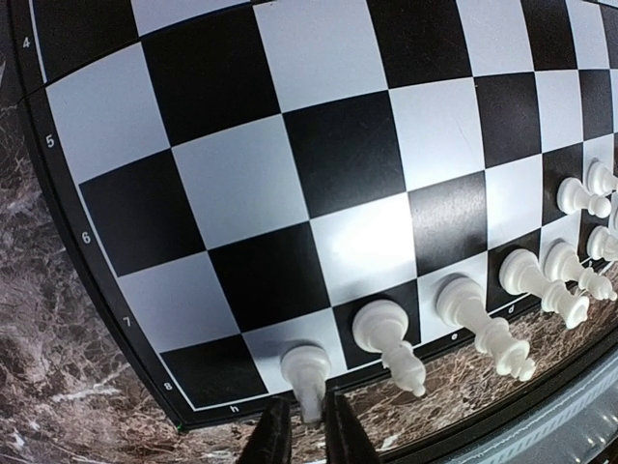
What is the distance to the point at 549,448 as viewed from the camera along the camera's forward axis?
0.251 m

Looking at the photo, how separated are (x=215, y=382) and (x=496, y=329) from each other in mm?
100

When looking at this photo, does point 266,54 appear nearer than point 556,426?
Yes

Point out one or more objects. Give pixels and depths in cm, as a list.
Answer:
- white rook [308,371]: 10.2 cm

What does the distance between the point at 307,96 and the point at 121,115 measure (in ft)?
0.170

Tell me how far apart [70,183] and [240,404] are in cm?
10.1

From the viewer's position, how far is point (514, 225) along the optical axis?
0.111 metres

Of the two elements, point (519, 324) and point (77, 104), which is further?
point (519, 324)

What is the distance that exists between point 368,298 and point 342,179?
0.138 feet

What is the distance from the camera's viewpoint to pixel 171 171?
0.086m

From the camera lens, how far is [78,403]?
128mm

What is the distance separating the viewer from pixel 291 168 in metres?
0.091

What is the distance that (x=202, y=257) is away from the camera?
96 millimetres

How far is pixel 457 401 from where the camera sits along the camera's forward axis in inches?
6.66

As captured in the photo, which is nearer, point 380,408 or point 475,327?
point 475,327

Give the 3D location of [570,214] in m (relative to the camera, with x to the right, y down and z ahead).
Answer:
(0.122, -0.009, 0.116)

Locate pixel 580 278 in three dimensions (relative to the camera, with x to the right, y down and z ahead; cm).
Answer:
(11.8, 1.9, 10.4)

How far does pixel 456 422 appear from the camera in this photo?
179 millimetres
